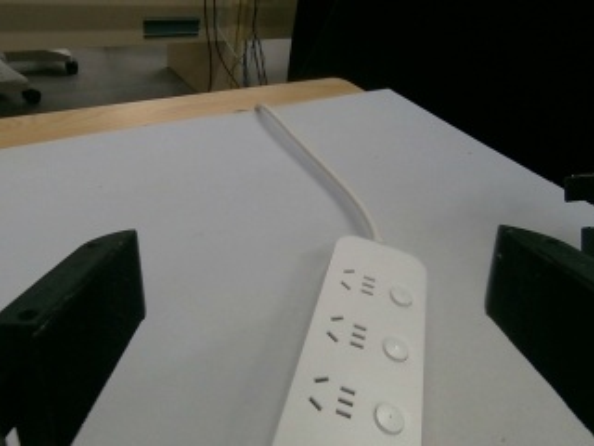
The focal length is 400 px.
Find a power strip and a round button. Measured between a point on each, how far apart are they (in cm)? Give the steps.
Power strip: pixel (353, 404), depth: about 20.0 cm
Round button: pixel (388, 419), depth: about 19.5 cm
Offset across the image: about 1.7 cm
Depth offset = 20.0 - 19.5 = 0.5 cm
Distance = sqrt(offset across the image^2 + depth offset^2) = sqrt(1.7^2 + 0.5^2) = 1.8 cm
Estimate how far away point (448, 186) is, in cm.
43.8
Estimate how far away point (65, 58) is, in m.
1.79
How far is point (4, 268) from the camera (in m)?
0.26
